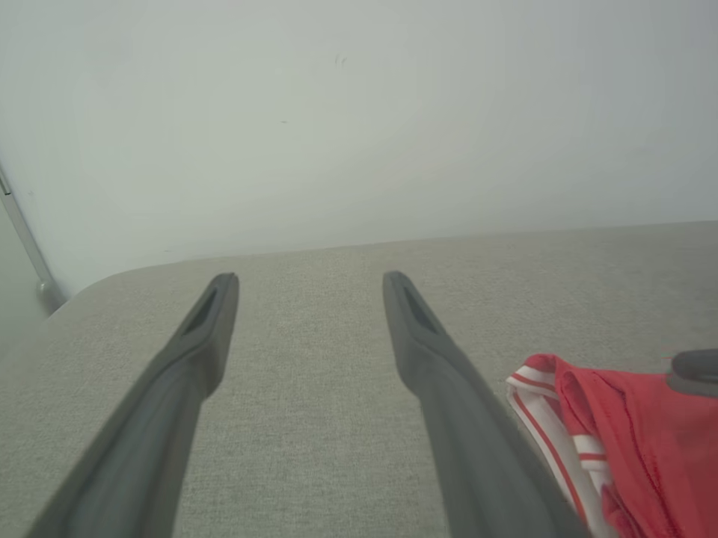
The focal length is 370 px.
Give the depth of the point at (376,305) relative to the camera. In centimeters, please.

It's roughly 37.6 centimeters from the lens.

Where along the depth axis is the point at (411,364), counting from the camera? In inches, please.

Somewhere near 3.3 inches.

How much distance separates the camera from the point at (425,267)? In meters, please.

I'd estimate 0.449 meters.

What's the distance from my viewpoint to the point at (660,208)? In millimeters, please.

I'd say 752 millimeters.

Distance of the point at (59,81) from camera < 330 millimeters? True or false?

False.

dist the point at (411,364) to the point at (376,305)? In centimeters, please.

Around 29.3 centimeters.

